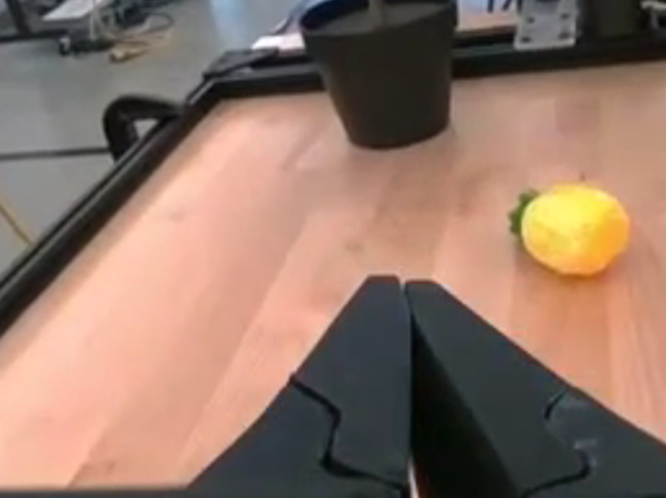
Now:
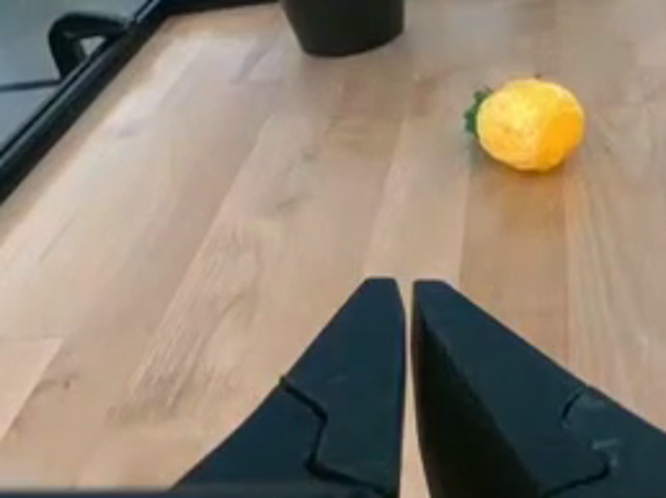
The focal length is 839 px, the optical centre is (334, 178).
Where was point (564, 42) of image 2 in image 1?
[608, 144]
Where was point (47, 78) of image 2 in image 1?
[94, 146]
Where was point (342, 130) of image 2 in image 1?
[387, 224]
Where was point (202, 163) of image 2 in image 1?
[249, 251]
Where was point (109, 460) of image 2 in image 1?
out of view
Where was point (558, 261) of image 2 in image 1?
[603, 371]
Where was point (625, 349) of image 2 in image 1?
out of view
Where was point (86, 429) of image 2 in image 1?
out of view
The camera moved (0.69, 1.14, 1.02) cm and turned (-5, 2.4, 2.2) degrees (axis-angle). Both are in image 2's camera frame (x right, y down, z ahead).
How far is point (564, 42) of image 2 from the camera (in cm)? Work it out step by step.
Match in image 1: (608, 144)
Lens distortion: small
With the camera's turn undone = (608, 144) rotated by (5, -2.4, -2.2) degrees = (569, 61)
Shift in y = 61 - 42 = 19 px
Pixels from centre = 61 - 178 = -117 px
Depth = (focal length * move down - pixels from centre * move ahead) / shift = (839 * 1.14 - (-117) * 1.02) / 19 = (956.46 - (-119.34)) / 19 = 1075.8 / 19 = 56.6 cm
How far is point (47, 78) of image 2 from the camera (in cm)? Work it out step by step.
Match in image 1: (94, 146)
Lens distortion: small
With the camera's turn undone = (94, 146) rotated by (5, -2.4, -2.2) degrees = (51, 81)
Shift in x = 51 - 47 = 4 px, too small to triangulate
Depth ≈ 306.6 cm
